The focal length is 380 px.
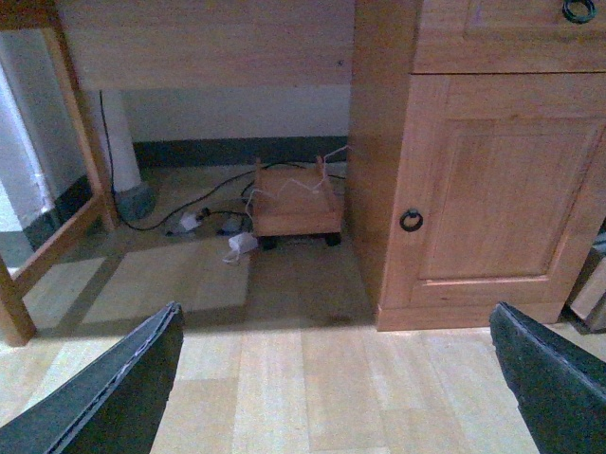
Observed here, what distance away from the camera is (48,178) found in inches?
40.25

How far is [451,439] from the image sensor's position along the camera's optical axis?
613 millimetres

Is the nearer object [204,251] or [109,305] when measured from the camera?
[109,305]

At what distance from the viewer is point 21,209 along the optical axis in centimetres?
96.6

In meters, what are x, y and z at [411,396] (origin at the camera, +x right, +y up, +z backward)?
(0.198, -0.311, -0.684)

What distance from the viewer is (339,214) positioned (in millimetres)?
1120

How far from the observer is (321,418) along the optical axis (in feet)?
2.127

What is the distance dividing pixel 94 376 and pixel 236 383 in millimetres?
704

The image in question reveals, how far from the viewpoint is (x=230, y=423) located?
643mm

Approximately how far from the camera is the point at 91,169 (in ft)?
3.700

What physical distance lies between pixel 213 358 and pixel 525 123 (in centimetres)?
71.5

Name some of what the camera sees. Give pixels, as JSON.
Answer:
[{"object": "low wooden cart", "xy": [294, 203]}]

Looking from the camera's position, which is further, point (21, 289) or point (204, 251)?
point (204, 251)

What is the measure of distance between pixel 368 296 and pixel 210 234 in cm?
56.4

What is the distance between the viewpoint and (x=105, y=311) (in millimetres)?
891

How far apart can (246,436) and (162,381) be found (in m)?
0.623

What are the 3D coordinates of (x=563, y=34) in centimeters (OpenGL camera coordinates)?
(37.7, 27.9, -54.5)

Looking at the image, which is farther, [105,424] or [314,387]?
[314,387]
